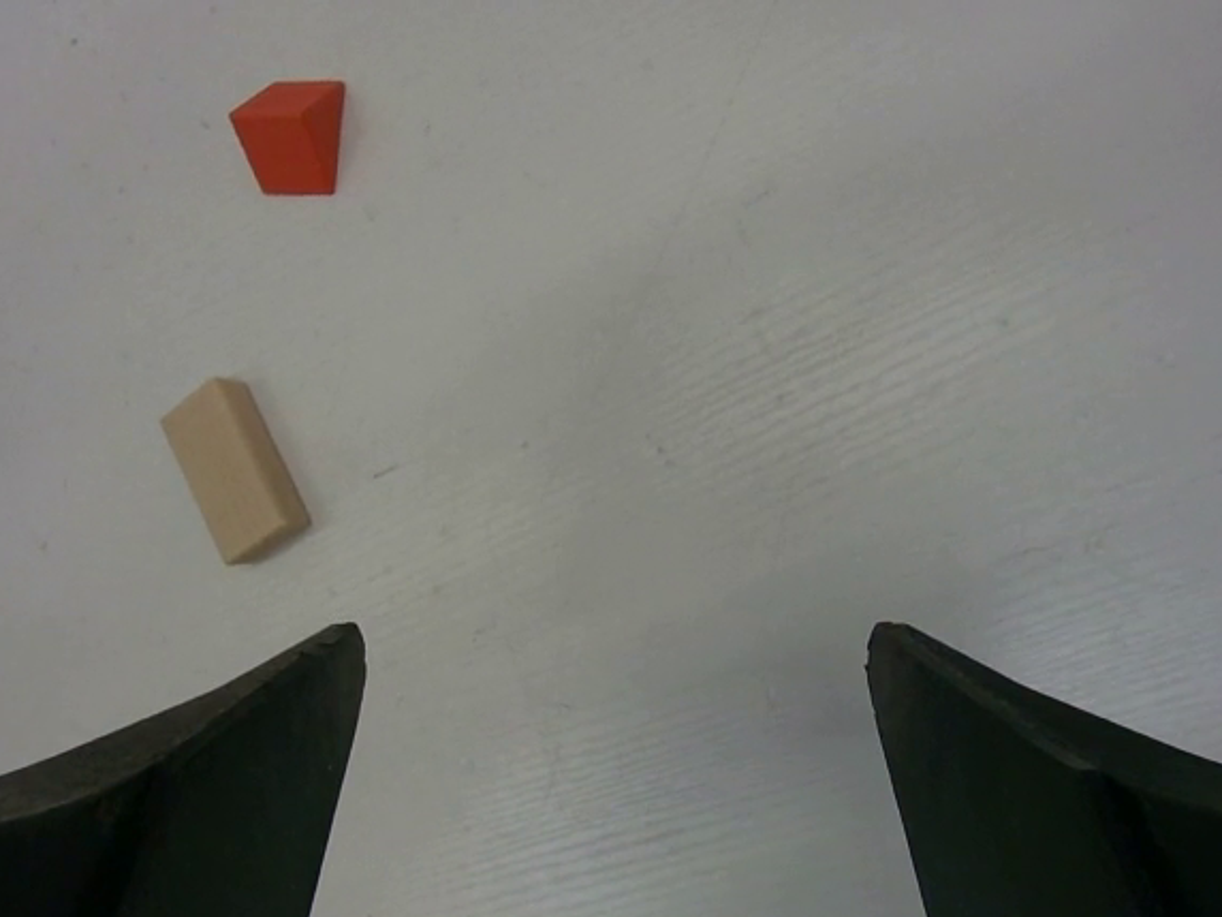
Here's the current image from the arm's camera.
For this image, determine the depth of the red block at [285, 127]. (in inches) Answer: Close to 10.5in.
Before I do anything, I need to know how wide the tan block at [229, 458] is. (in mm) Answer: 33mm
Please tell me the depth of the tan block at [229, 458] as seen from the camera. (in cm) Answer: Roughly 28.1cm.
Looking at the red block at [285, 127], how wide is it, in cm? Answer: Close to 3.2cm.
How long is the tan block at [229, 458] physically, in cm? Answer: 6.1cm.
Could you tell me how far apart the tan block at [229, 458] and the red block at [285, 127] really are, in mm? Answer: Approximately 109mm.
